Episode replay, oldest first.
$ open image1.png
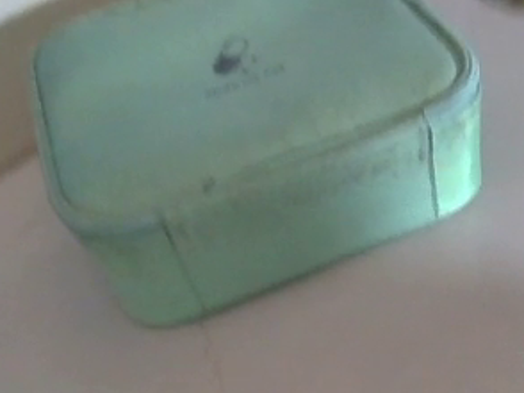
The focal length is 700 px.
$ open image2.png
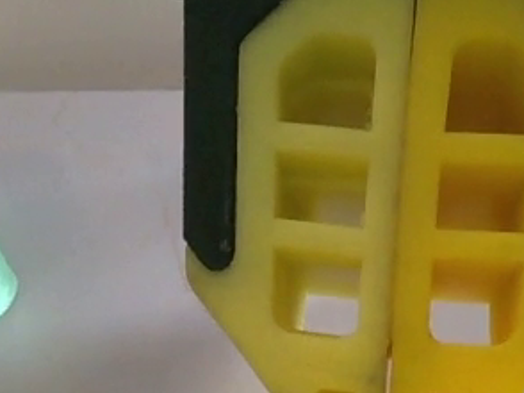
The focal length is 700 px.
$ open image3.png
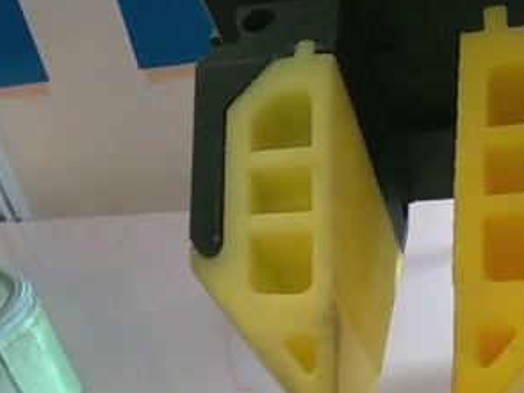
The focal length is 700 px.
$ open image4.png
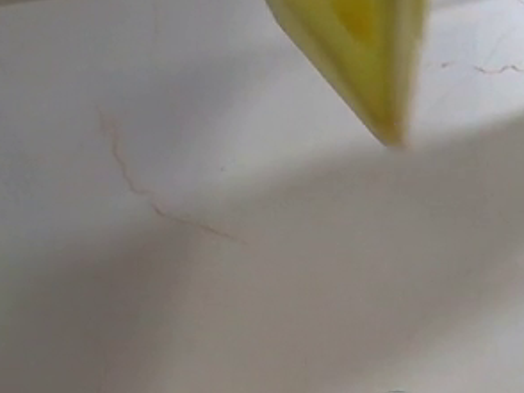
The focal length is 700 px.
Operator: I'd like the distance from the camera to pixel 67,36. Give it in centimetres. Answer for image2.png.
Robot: About 79.5 centimetres.
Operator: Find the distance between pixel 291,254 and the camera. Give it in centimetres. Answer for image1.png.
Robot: The depth is 41.6 centimetres.
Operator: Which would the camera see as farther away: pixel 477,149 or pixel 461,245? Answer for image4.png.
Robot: Pixel 477,149 sits farther back.
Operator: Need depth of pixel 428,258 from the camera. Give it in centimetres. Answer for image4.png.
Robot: About 30.9 centimetres from the camera.
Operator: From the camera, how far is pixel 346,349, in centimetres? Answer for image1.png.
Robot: I'd say 38.9 centimetres.
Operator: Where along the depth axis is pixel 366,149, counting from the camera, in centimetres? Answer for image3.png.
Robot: 13.0 centimetres.
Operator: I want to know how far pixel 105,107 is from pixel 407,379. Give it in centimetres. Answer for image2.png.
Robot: 63.2 centimetres
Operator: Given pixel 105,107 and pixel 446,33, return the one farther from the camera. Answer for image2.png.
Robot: Pixel 105,107 is the more distant one.
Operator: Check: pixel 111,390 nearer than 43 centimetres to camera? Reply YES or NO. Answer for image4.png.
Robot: YES
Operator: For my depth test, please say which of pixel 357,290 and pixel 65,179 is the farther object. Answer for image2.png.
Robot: Farther: pixel 65,179
